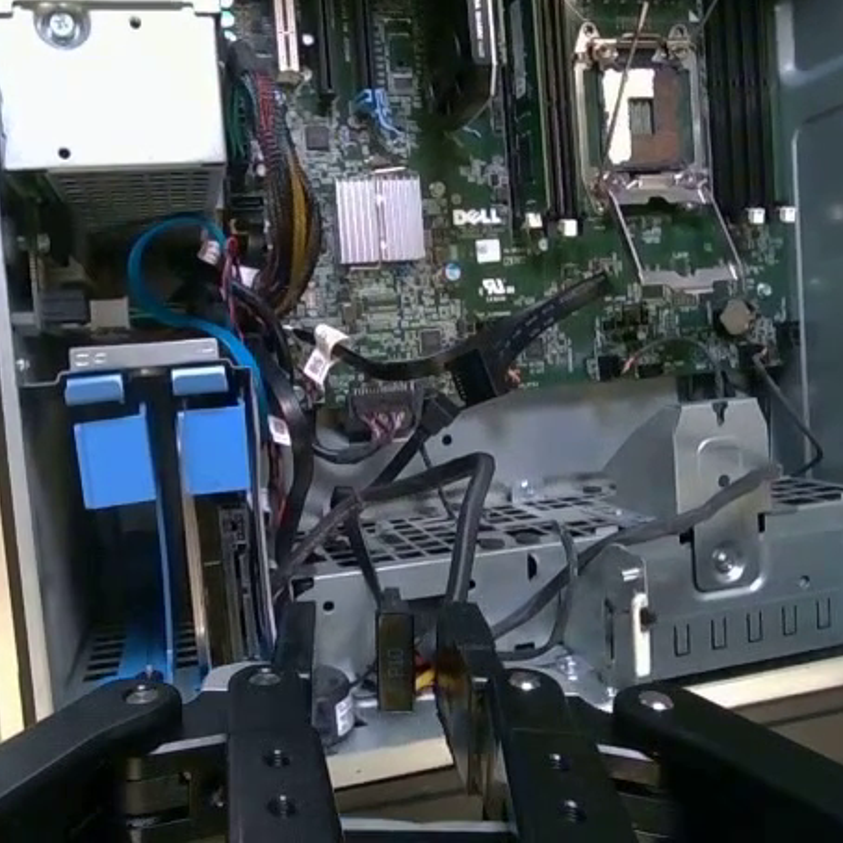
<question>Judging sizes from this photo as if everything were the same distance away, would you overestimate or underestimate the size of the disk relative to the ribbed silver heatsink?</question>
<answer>overestimate</answer>
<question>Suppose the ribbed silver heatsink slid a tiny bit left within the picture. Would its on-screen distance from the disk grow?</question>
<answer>no</answer>
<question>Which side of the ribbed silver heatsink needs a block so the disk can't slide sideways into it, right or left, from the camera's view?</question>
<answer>left</answer>
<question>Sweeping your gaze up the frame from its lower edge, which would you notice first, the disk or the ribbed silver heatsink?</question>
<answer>the disk</answer>
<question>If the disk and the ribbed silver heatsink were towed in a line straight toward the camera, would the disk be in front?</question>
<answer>yes</answer>
